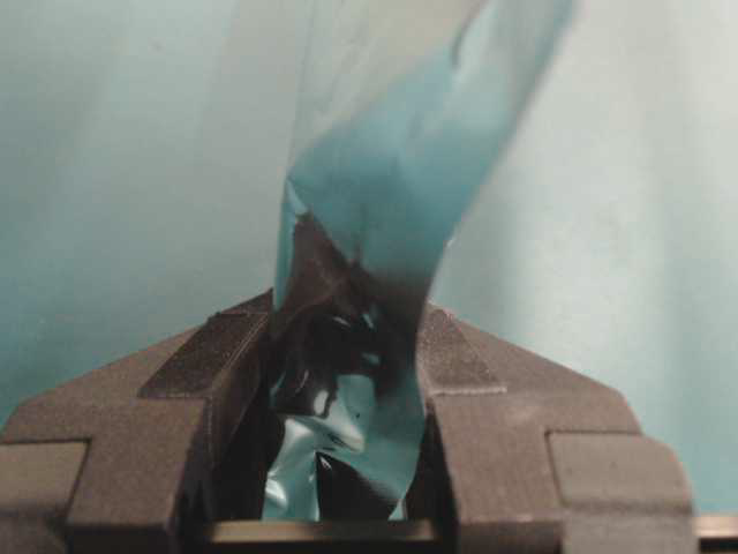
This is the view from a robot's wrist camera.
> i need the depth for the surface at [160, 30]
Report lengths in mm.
around 217 mm
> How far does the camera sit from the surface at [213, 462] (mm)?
around 95 mm
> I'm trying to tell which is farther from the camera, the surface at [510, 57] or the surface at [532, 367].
the surface at [510, 57]
